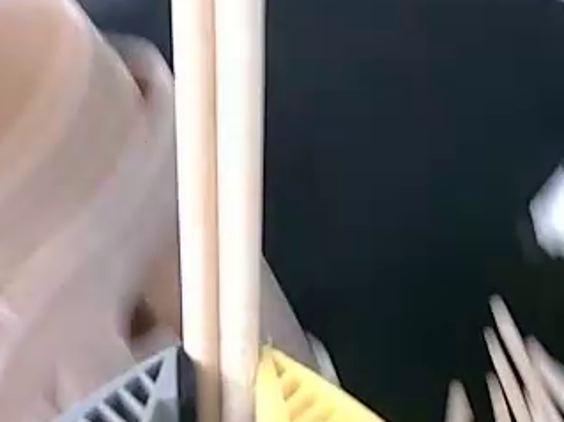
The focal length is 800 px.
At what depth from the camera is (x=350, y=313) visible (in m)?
0.346

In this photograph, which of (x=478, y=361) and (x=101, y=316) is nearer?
(x=101, y=316)

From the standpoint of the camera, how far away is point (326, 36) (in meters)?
0.473

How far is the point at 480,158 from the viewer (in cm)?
37.3

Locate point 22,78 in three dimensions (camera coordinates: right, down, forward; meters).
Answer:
(-0.076, -0.039, 0.235)

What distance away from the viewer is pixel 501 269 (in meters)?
0.333

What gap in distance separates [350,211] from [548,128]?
0.096 meters

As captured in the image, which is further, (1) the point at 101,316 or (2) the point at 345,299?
(2) the point at 345,299

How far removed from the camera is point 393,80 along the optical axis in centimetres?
42.7

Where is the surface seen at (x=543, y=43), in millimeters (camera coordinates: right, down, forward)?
(128, -82, 403)

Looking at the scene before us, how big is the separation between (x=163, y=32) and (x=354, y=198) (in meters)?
0.221

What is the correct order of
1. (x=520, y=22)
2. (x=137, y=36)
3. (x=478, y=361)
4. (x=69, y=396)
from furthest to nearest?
(x=137, y=36)
(x=520, y=22)
(x=478, y=361)
(x=69, y=396)

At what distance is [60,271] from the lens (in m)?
0.194

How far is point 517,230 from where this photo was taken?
0.342 metres

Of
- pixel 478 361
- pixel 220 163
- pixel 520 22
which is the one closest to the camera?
pixel 220 163

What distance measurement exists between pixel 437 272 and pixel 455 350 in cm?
3.9

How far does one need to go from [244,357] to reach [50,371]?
0.087m

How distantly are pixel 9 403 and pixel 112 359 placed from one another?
2.9 centimetres

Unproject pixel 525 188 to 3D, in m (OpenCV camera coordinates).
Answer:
(0.106, -0.010, 0.354)

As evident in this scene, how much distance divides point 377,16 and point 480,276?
7.58 inches

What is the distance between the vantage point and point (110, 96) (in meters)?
0.197

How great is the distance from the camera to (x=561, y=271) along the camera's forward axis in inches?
12.72

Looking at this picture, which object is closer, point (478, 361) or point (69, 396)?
point (69, 396)
